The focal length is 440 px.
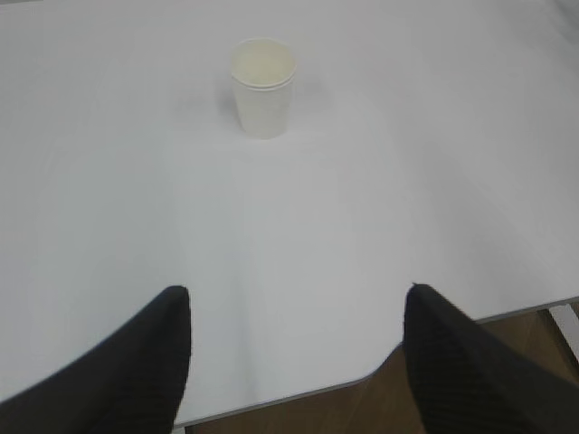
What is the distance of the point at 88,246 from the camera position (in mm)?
422

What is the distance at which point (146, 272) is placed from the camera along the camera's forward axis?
1.338 ft

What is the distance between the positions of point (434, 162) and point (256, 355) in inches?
11.00

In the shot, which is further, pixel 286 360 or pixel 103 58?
pixel 103 58

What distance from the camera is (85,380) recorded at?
75 millimetres

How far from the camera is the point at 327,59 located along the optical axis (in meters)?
0.58

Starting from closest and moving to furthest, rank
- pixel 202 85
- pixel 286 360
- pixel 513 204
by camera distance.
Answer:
pixel 286 360 < pixel 513 204 < pixel 202 85

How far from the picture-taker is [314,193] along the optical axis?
462mm

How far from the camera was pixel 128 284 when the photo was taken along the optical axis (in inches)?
15.80

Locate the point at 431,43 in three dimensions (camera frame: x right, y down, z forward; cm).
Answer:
(19.1, -21.3, 60.2)

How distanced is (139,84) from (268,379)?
38.0 centimetres

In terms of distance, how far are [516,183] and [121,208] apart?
0.41m

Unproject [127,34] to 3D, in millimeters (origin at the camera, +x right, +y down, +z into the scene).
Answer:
(-217, -224, 599)

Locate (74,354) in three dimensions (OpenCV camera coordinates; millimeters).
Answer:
(-175, 124, 366)

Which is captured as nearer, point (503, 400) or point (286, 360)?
point (503, 400)

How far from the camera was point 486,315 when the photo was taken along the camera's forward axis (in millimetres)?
393

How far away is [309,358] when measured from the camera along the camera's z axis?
14.51 inches

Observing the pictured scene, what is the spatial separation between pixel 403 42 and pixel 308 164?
249 mm

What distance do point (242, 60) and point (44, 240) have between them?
0.26 metres

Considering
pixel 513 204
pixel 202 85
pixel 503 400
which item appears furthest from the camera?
pixel 202 85

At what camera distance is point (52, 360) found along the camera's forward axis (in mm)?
363

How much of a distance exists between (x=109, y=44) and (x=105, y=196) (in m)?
0.24
